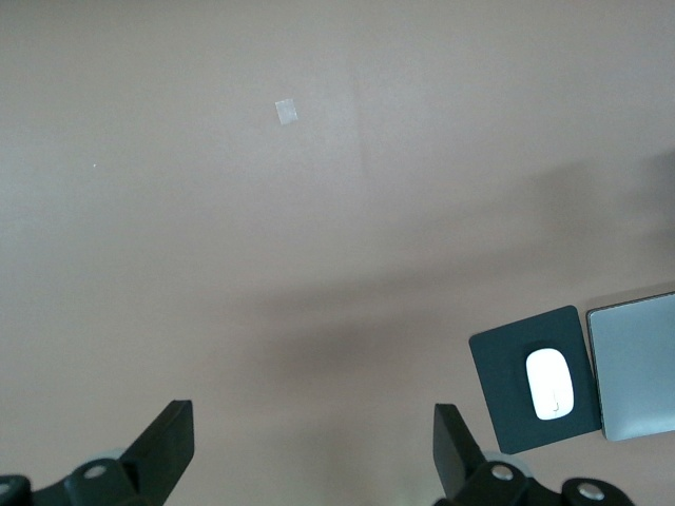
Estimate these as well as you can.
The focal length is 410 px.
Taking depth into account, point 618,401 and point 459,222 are 0.360 metres apart.
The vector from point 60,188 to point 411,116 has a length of 0.498 metres.
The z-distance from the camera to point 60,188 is 0.570 metres.
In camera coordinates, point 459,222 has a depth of 0.568 metres.
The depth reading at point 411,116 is 0.546 metres.
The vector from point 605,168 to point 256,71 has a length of 0.489 metres.
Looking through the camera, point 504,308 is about 0.586 metres away.
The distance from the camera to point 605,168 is 0.551 metres.
